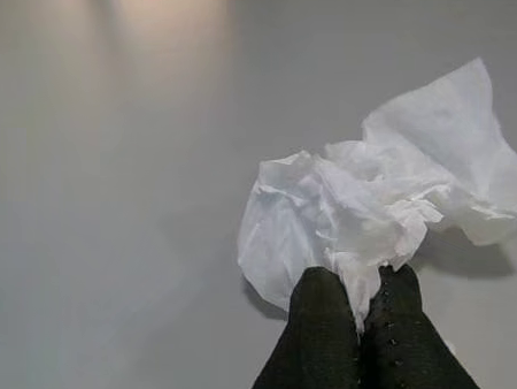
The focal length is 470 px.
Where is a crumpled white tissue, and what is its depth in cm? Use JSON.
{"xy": [395, 205], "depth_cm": 11.8}
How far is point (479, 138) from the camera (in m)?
0.127
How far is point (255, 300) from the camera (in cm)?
11.9
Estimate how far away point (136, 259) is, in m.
0.134
